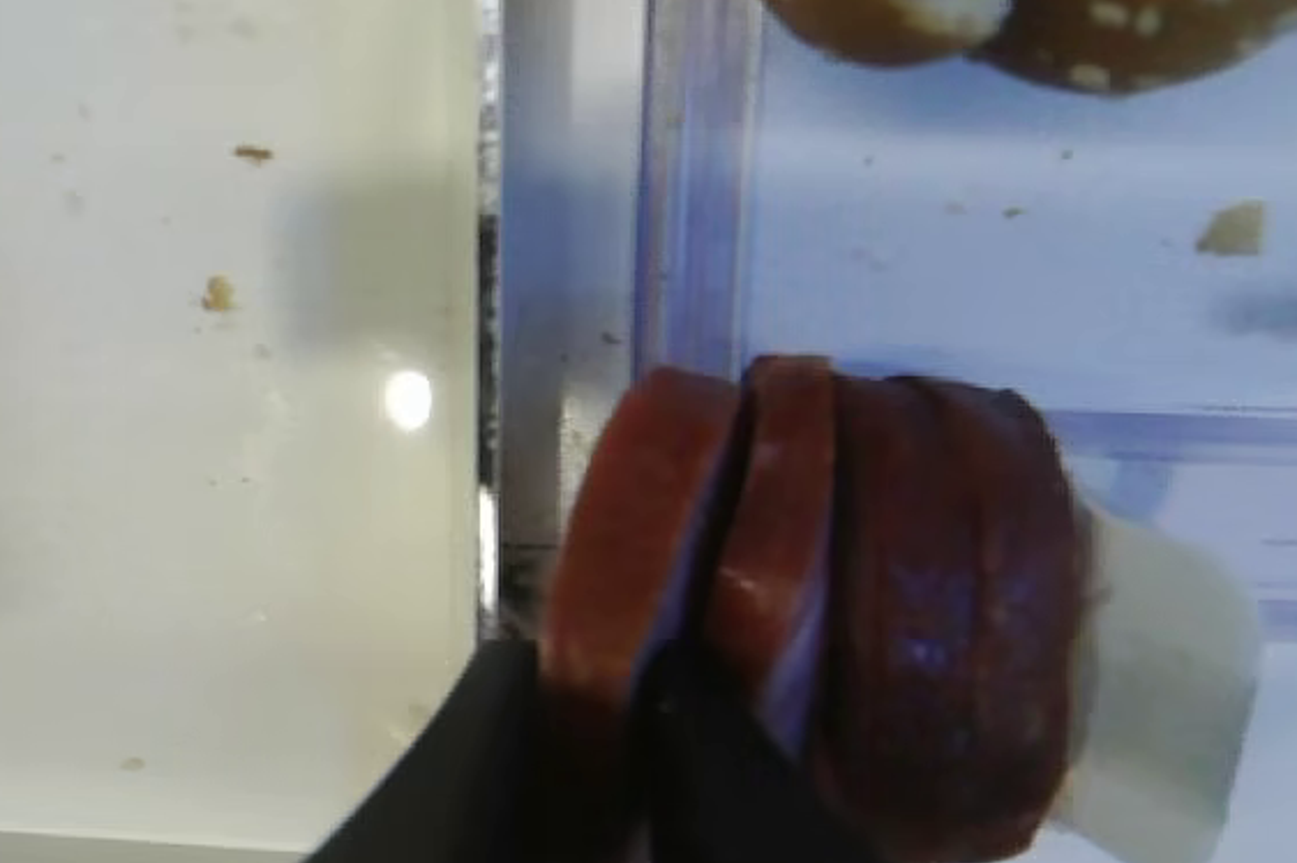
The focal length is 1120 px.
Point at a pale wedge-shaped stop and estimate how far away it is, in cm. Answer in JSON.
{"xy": [1159, 688], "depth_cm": 12.8}
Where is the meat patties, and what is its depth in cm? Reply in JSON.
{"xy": [912, 619], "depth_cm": 11.6}
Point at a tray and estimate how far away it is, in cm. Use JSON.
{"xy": [135, 481], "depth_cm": 17.7}
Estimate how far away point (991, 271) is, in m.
0.162
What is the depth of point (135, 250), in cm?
16.6
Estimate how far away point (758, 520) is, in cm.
11.4
